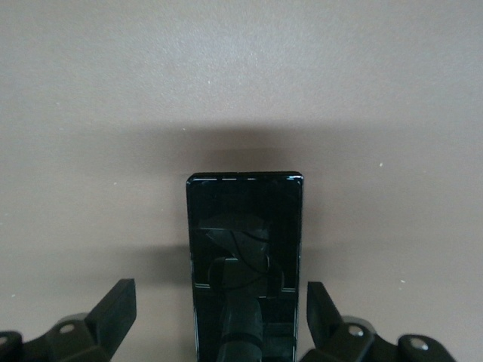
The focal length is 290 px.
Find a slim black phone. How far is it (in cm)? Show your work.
Position in the image: (244, 214)
Edges: (192, 266), (299, 266)
Span in pixels = 299 - 192 = 107 px
True span: about 6.8 cm
Depth = focal length * true span / span in pixels = 290 * 6.8 / 107 = 18.4 cm
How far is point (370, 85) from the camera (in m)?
0.171
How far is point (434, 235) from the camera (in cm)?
19.4
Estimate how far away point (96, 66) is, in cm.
16.8
